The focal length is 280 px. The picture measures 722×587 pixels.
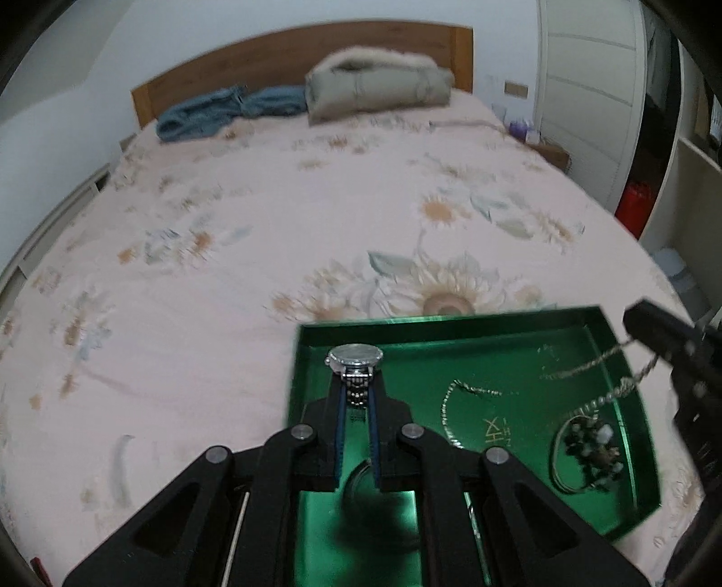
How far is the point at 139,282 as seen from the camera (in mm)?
329

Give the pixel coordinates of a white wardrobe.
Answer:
(591, 90)

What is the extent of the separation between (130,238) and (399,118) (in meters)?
0.864

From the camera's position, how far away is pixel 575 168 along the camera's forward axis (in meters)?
0.979

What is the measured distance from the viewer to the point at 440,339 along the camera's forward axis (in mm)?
233

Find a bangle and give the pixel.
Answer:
[586,451]

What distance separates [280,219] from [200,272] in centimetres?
14.4

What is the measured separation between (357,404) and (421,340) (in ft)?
0.464

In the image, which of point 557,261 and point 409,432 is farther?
point 557,261

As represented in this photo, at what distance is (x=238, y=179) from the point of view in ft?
1.775

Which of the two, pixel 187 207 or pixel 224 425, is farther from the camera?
pixel 187 207

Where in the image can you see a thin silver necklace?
[444,411]

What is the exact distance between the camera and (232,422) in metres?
0.194

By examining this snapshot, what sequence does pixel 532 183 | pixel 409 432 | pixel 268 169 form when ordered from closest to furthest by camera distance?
pixel 409 432 → pixel 532 183 → pixel 268 169

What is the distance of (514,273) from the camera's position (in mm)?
286

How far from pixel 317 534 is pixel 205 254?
36.5 cm

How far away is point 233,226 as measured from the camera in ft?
1.299

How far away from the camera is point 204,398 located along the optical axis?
0.684ft

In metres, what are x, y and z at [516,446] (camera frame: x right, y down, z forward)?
(0.121, 0.109, 0.167)

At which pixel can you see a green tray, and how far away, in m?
[451,327], 0.224 m

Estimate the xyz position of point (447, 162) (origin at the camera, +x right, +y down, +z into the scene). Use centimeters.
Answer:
(19.6, -30.9, 52.6)

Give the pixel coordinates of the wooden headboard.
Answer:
(293, 54)

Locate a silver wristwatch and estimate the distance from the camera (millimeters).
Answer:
(356, 355), 115 millimeters
